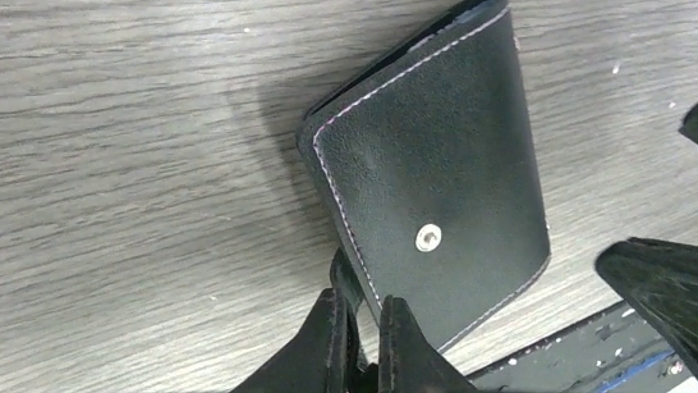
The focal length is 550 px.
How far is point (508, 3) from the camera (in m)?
0.162
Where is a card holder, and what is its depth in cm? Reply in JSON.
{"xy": [413, 140], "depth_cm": 15.5}
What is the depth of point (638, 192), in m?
0.261
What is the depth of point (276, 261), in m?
0.169
